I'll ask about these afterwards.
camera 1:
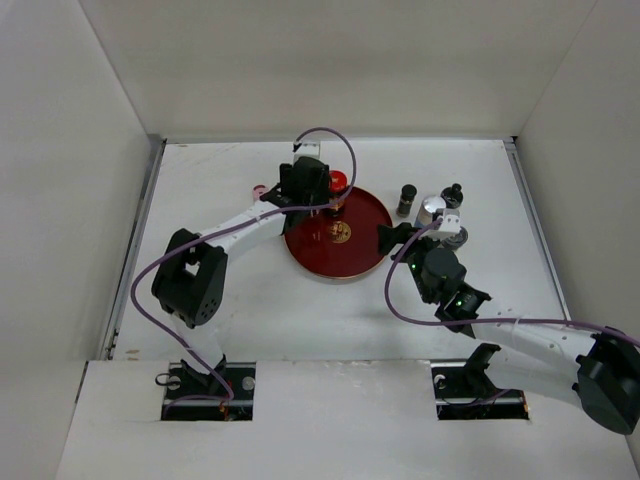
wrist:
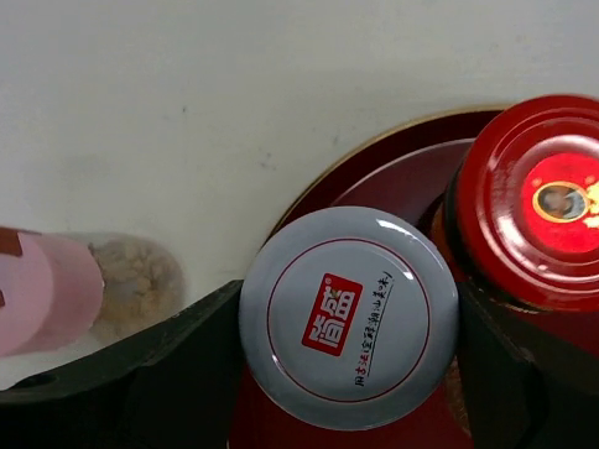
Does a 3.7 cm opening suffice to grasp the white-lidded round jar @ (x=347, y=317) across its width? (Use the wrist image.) no
